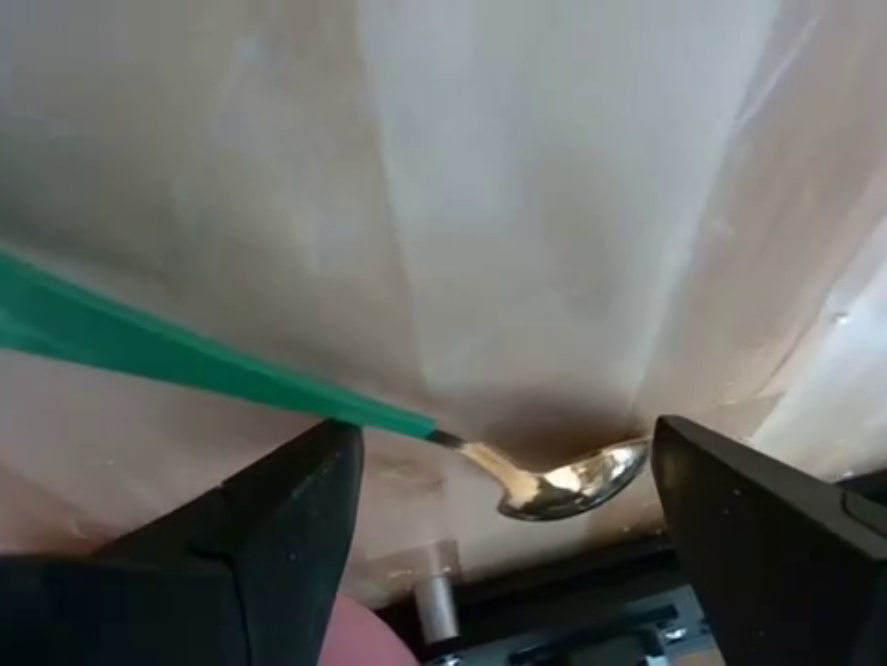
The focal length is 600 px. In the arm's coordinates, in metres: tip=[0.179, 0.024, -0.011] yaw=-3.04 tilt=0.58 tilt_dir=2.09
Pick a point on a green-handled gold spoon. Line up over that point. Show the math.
Green-handled gold spoon: at (575, 481)
Going straight down, the gripper lands at: (499, 399)
Offset right in the picture ~ 0.019 m
Offset up in the picture ~ -0.034 m
Picture right, in the arm's axes = (cos(yaw), sin(yaw)) = (cos(-3.04), sin(-3.04)) = (-0.995, -0.101)
Picture up, in the arm's axes = (-sin(yaw), cos(yaw)) = (0.101, -0.995)
Move = offset right * picture right + offset up * picture up = 0.019 * (-0.995, -0.101) + (-0.034) * (0.101, -0.995) = (-0.022, 0.032) m
Goal = tip + move = (0.179, 0.024) + (-0.022, 0.032) = (0.157, 0.056) m
Length of the move = sqrt((-0.022)**2 + 0.032**2) = 0.039 m
Lined up before the move (within 0.02 m)? 0.039 >= 0.02, so no
